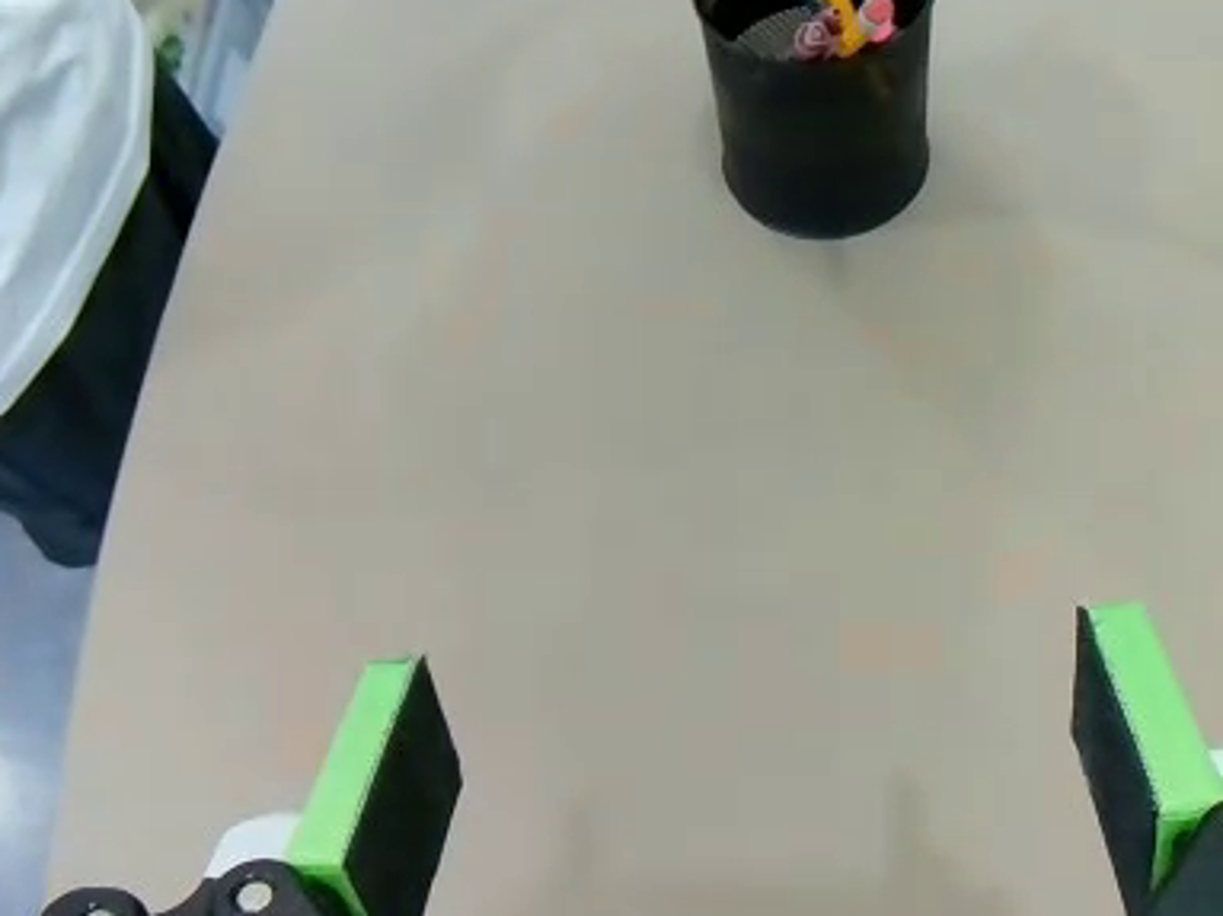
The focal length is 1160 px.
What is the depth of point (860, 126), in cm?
38.5
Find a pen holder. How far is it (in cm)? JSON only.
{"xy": [825, 138], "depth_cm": 38.6}
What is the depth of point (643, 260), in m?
0.444
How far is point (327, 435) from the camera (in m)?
0.422
